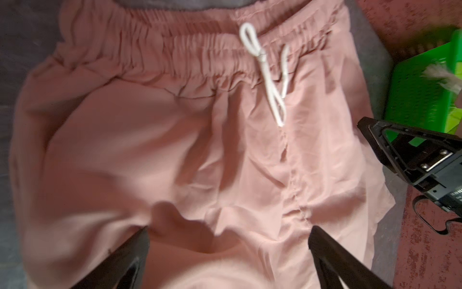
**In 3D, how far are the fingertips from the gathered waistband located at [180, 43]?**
I'd put it at 13.8 cm.

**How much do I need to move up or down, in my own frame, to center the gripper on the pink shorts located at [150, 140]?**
Moving 3.4 cm up aligns it.

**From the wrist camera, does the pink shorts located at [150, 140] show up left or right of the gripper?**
My answer: left.

